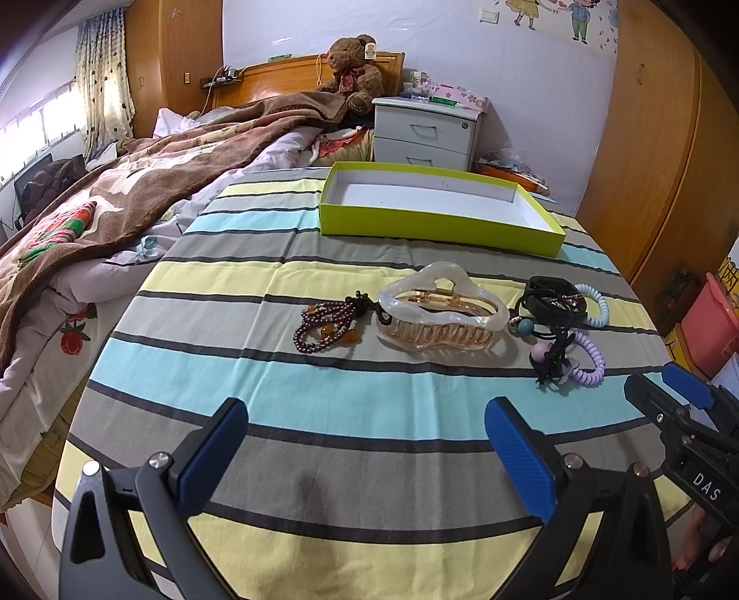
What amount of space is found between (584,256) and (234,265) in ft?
1.377

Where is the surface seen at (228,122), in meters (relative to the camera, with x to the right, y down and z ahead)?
(-0.656, -0.933, 1.004)

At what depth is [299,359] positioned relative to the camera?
0.179 metres

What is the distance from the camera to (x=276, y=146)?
2.201 ft

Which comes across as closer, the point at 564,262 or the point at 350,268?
the point at 350,268

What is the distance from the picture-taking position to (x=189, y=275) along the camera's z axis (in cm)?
23.2

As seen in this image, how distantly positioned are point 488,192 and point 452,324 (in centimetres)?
30.8

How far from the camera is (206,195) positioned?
495 mm

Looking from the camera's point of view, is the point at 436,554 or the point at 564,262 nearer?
the point at 436,554

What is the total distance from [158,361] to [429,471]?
0.645 ft

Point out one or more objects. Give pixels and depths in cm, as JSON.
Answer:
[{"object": "striped sheet", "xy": [286, 392], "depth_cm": 16.2}]

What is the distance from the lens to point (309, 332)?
0.633 ft

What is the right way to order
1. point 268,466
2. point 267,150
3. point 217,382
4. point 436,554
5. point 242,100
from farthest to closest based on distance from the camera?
point 242,100, point 267,150, point 217,382, point 268,466, point 436,554

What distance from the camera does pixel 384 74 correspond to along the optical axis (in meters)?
1.016

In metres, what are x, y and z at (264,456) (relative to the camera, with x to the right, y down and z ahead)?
(-0.055, 0.075, 0.134)

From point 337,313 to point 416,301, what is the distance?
0.183 ft

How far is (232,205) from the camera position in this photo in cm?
32.9

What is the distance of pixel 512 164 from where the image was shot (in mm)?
1091
